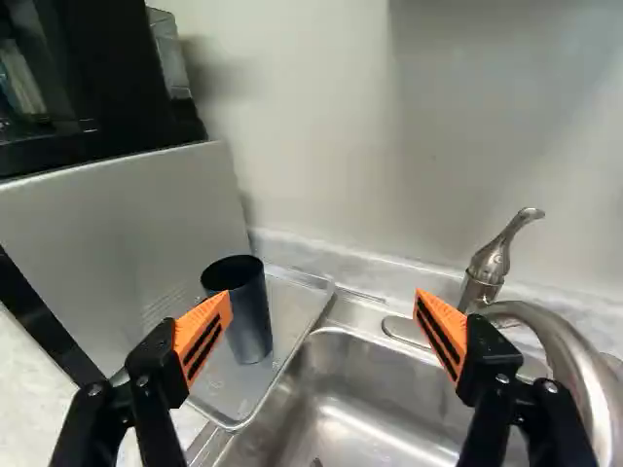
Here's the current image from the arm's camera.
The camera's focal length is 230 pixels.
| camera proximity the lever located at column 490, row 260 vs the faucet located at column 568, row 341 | The faucet. |
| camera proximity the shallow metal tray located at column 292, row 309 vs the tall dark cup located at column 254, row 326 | The tall dark cup. |
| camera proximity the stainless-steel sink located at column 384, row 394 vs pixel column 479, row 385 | Pixel column 479, row 385. |
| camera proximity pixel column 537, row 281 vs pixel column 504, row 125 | Pixel column 504, row 125. |
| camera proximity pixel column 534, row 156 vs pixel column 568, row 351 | Pixel column 568, row 351. |
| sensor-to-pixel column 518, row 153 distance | 333 millimeters. |
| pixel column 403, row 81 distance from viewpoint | 351 millimeters. |
